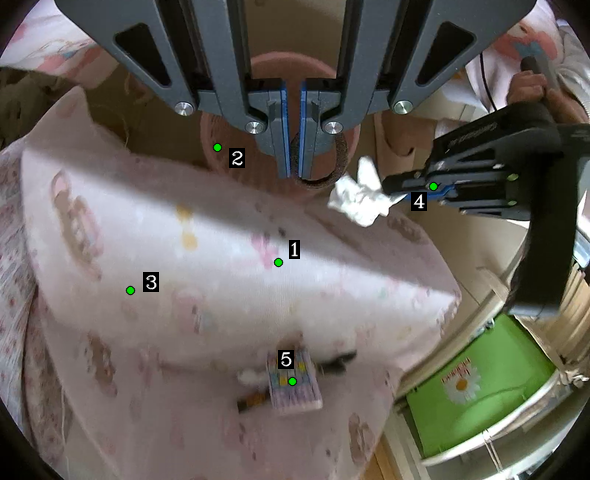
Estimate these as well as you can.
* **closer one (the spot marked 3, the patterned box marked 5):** spot marked 3
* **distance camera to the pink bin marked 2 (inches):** 12.9
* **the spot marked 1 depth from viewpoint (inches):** 6.6
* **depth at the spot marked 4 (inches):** 5.4
